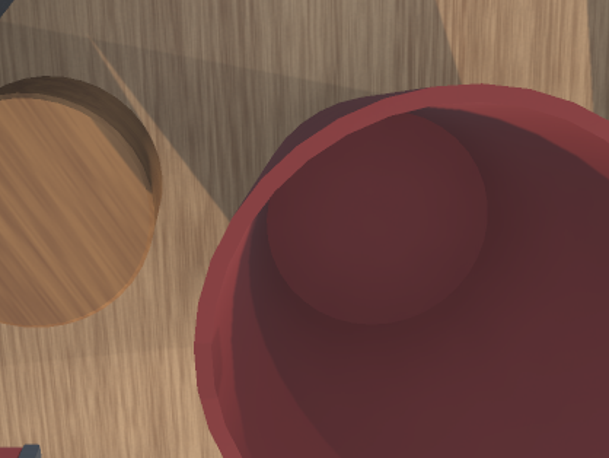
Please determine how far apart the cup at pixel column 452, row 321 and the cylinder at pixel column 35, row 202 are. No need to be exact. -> Best guess: 11 centimeters.
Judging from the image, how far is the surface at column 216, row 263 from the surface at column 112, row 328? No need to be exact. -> Close to 10 centimeters.
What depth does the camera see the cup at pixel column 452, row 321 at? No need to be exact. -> About 22 centimeters.
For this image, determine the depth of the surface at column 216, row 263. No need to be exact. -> The surface at column 216, row 263 sits about 14 centimeters away.
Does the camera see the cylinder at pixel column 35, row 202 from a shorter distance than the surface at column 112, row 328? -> Yep
